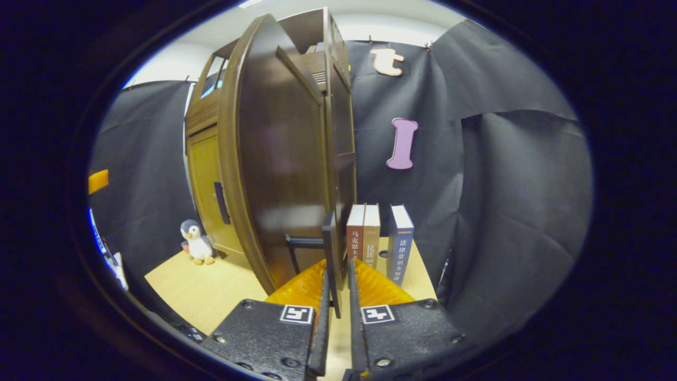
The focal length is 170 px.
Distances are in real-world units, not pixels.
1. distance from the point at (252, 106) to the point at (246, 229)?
Estimated: 89 mm.
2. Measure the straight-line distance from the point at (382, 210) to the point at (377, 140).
~453 mm
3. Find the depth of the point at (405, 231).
359 mm, roughly.
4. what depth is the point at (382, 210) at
959 mm or so.
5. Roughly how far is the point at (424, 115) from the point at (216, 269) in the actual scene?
About 1382 mm apart.
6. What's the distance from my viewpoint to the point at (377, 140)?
852 mm or so.
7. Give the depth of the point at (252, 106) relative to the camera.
84 mm, roughly.
